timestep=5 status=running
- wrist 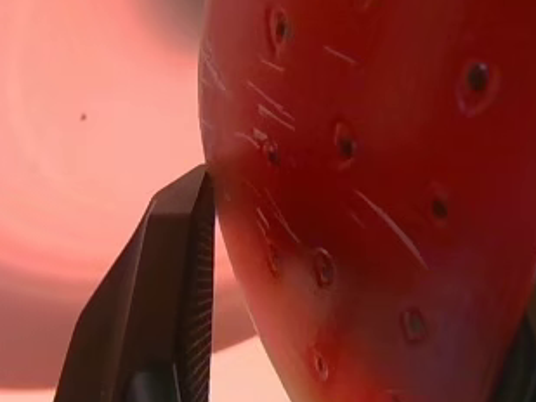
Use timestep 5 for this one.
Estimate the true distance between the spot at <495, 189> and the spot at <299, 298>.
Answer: 4.6 cm.
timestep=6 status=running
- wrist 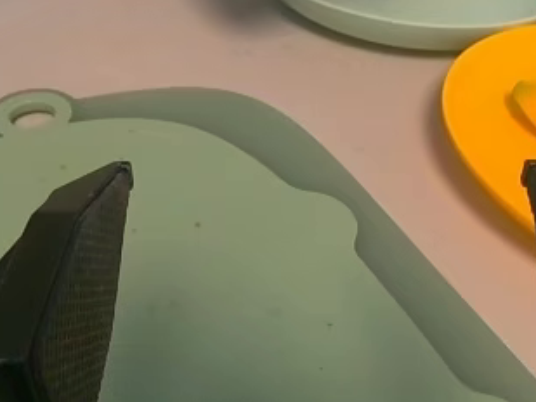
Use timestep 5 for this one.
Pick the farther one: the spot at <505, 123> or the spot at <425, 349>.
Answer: The spot at <425, 349>.
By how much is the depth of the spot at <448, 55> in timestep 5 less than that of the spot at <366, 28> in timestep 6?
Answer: 28.1 cm.
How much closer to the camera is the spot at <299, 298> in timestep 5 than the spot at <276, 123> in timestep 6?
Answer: 18.9 cm.
